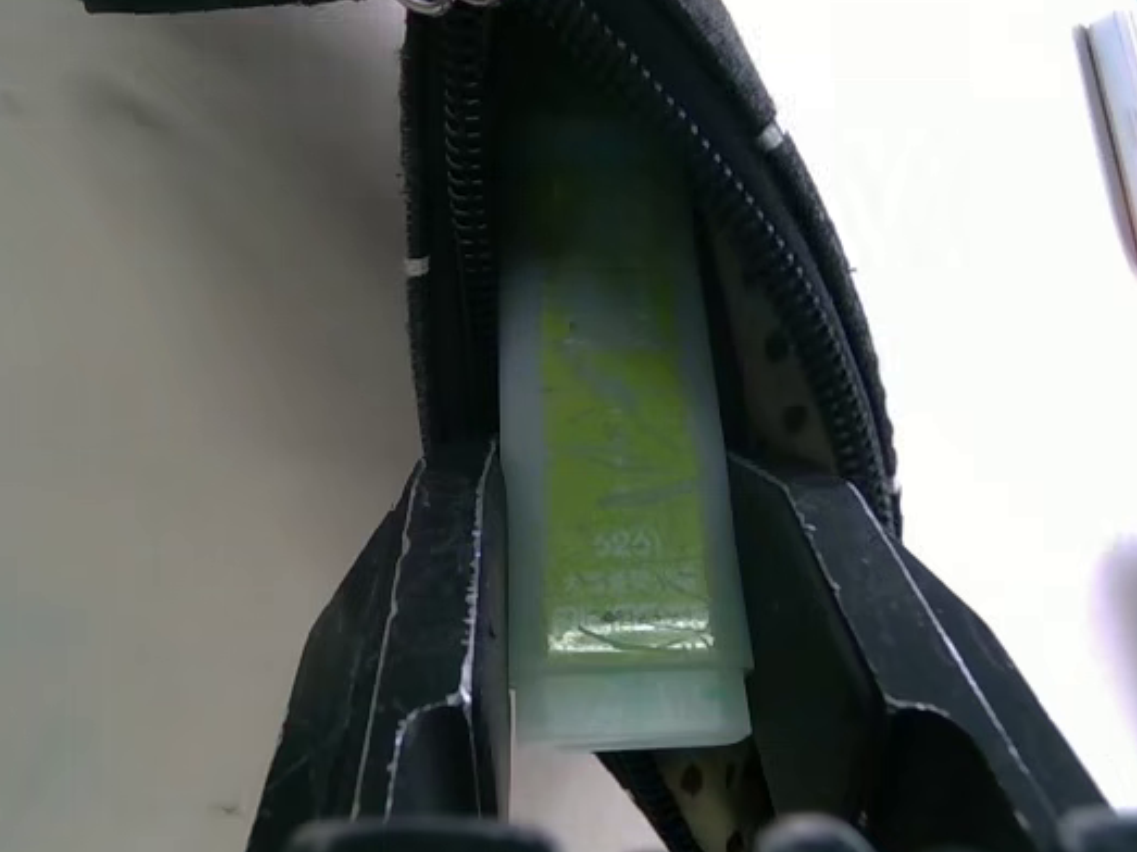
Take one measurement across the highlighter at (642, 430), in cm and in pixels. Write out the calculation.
Real size: about 2.2 cm
Edges: (504, 435), (721, 428)
Size in pixels = sqrt((721 - 504)^2 + (435 - 428)^2) = 217 px
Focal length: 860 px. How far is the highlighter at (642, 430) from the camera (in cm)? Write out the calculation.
Distance from the camera = focal length * real size / size in pixels = 860 * 2.2 / 217 = 8.7 cm
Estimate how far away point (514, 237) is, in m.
0.098
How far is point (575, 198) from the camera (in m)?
0.099
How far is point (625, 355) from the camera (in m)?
0.092
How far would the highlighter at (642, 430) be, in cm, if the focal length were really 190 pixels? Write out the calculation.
Distance from the camera = focal length * real size / size in pixels = 190 * 2.2 / 217 = 1.9 cm
